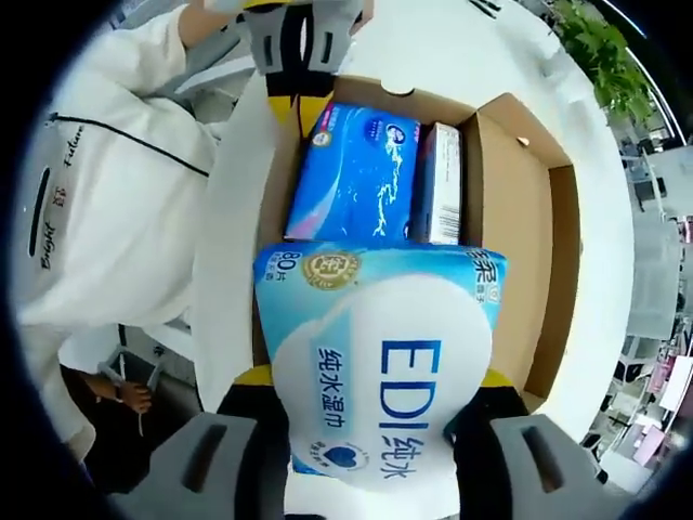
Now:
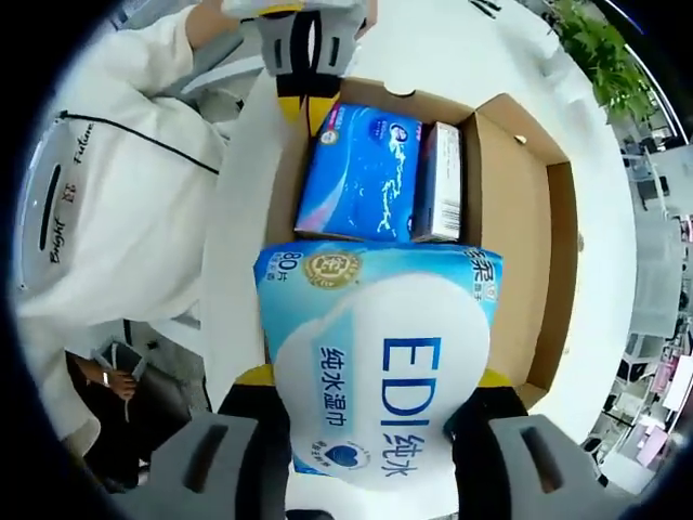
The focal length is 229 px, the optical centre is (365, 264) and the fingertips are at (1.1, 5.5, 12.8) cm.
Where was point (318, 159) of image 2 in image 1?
[311, 162]
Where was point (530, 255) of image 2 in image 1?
[530, 260]
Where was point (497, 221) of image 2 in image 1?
[498, 226]
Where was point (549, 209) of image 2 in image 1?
[551, 213]
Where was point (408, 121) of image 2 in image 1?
[406, 122]
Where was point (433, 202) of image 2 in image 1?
[431, 207]
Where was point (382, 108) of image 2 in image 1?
[379, 108]
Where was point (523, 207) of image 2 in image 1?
[525, 211]
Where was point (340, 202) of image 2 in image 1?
[332, 208]
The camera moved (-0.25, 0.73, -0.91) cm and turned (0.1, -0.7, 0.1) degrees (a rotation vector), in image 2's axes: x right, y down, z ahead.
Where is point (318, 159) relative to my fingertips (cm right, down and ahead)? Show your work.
Match in image 1: (311, 162)
Lens distortion: small
Corrected for the turn = (311, 162) rotated by (-0.1, 0.7, -0.1) degrees = (314, 163)
Parallax in x = 314 - 318 = -4 px, too small to triangulate
Depth by eye ~ 17.8 cm
Right of the camera ~ -4.0 cm
Down from the camera ~ -8.9 cm
Offset = (right, down, depth) - fingertips = (-4.0, -8.9, 17.8) - (1.1, 5.5, 12.8) = (-5.1, -14.4, 5.0) cm
Is that point where the fingertips would close? no
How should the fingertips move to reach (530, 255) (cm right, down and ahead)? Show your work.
Match in image 1: (530, 260)
Lens distortion: too large to triangulate
Depth by eye ~ 19.2 cm
Right of the camera ~ 17.1 cm
Down from the camera ~ -0.9 cm
Offset = (right, down, depth) - fingertips = (17.1, -0.9, 19.2) - (1.1, 5.5, 12.8) = (16.0, -6.4, 6.4) cm
Is that point where the fingertips would close? no
